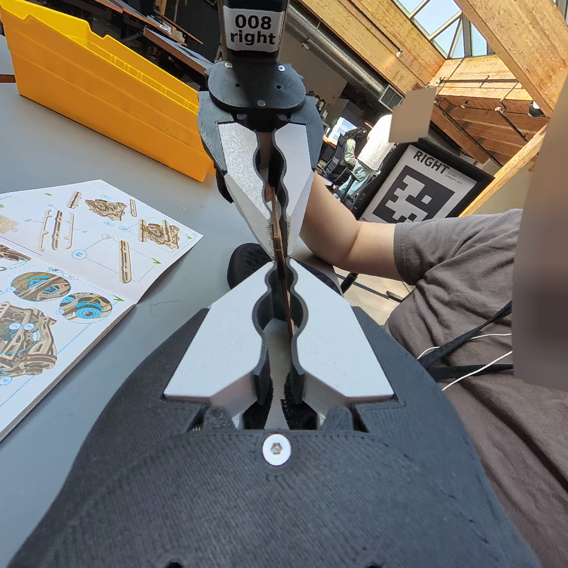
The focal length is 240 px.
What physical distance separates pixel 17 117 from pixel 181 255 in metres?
0.286

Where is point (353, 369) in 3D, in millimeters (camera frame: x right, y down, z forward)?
(21, 26, 71)

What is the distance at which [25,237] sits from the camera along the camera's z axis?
0.193 m

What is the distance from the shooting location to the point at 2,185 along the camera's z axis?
0.729ft

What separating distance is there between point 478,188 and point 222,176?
2.377 feet

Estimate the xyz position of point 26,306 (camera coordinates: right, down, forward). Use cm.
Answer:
(-17.0, 1.5, 15.7)

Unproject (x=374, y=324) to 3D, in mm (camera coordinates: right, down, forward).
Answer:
(33, 15, 88)

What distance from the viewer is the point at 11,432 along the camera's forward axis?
12.2 centimetres

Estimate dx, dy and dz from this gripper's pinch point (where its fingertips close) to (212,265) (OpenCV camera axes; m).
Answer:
(-0.088, -0.008, 0.142)

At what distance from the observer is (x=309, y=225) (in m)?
0.404

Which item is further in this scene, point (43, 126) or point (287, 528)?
point (43, 126)

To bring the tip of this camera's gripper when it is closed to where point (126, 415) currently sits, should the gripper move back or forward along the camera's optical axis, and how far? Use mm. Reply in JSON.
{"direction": "back", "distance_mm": 92}

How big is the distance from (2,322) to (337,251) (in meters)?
0.412

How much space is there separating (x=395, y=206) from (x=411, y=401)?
757mm

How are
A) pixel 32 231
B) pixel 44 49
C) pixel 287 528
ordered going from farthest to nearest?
pixel 44 49
pixel 32 231
pixel 287 528

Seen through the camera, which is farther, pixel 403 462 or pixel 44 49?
pixel 44 49

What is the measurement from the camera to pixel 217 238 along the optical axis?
34.5 centimetres

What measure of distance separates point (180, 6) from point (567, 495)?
7.700 meters

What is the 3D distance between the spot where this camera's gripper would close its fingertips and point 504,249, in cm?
34.9

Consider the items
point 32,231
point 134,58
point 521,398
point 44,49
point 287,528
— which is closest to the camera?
point 287,528

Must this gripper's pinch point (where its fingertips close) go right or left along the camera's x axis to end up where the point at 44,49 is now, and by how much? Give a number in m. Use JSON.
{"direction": "left", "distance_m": 0.310}

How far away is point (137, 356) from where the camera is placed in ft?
0.584

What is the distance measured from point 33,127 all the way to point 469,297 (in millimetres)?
617

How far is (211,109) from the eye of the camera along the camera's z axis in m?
0.170

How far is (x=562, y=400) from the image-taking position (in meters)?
0.230

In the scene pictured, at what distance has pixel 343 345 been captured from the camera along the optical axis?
0.079 meters

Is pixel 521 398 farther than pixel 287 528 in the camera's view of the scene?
Yes
